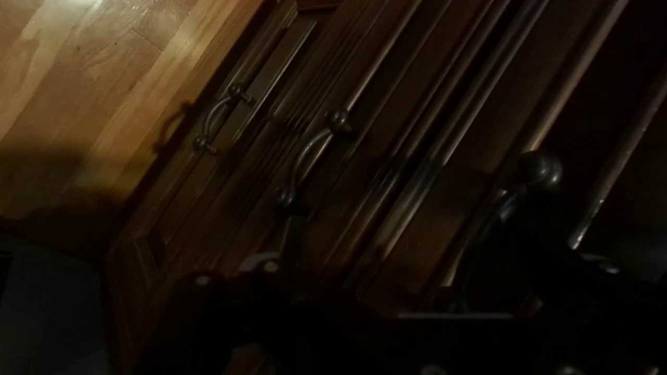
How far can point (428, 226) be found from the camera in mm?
222

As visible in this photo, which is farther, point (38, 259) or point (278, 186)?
point (38, 259)

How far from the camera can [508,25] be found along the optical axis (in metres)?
0.255

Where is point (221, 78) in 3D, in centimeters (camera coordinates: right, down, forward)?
(-20.5, -19.8, 68.3)

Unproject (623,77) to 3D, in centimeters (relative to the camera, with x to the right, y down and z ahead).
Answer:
(14.3, -5.6, 19.1)

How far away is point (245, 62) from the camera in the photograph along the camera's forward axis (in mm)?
557

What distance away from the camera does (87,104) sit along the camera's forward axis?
586 millimetres

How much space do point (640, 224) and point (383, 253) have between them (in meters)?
0.126

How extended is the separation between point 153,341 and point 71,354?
1.500 feet

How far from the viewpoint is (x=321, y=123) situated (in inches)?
13.95

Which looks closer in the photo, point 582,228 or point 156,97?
point 582,228

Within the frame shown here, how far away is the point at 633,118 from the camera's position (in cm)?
17.7

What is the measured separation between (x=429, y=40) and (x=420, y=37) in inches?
0.48

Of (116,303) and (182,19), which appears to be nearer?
(116,303)

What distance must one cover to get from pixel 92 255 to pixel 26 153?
7.47 inches

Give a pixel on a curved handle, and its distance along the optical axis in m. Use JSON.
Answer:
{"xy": [544, 170], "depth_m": 0.172}

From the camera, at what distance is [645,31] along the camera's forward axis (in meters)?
0.194

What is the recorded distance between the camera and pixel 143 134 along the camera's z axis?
2.106 feet
